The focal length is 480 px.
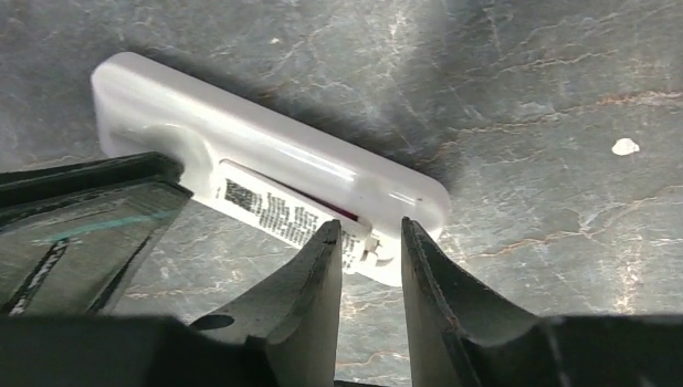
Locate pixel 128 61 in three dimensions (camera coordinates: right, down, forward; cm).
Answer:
(-7.2, -4.5, 16.6)

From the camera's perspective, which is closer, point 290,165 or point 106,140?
point 290,165

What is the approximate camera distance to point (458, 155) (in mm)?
157

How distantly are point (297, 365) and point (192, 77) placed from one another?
126 millimetres

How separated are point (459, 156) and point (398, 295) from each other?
0.268ft

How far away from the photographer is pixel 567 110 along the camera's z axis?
13.5 centimetres

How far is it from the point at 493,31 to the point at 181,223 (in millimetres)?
166

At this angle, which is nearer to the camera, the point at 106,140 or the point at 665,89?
the point at 665,89

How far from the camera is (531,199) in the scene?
15.9 centimetres

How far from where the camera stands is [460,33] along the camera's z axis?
0.431 ft

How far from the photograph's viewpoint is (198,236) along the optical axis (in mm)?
233

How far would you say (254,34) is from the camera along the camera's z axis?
153 mm

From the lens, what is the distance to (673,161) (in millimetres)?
134

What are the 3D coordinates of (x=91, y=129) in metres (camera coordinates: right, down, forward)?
(-0.106, -0.027, 0.209)

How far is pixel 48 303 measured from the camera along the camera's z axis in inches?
6.20

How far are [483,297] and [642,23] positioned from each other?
3.36 inches

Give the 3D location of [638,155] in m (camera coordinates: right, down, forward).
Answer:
(0.089, -0.011, 0.136)

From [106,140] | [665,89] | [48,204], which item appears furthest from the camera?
[106,140]

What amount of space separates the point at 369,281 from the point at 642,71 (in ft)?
0.44

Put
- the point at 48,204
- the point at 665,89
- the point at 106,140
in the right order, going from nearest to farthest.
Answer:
the point at 665,89 < the point at 48,204 < the point at 106,140

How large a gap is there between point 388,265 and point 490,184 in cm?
4.6

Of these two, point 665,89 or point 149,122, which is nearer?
point 665,89

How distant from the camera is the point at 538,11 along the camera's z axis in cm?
12.1
